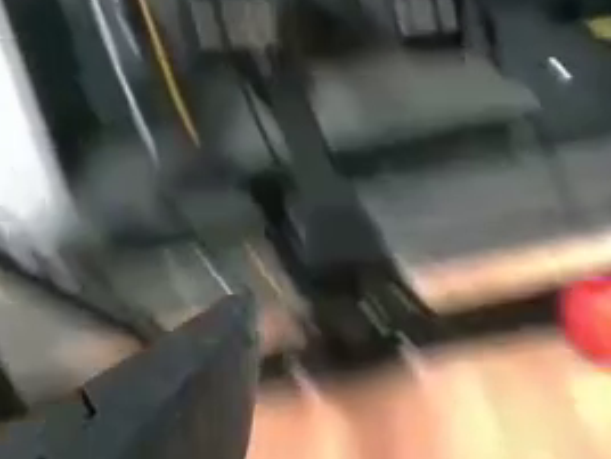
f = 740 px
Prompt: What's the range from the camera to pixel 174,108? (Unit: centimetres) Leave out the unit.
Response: 367.7

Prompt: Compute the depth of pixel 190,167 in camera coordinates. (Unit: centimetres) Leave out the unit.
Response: 124.5

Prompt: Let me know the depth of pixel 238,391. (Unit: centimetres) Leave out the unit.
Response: 9.5

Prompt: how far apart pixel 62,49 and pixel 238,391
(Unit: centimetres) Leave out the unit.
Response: 379.6

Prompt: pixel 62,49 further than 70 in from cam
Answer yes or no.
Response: Yes

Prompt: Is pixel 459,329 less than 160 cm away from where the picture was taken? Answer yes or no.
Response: Yes

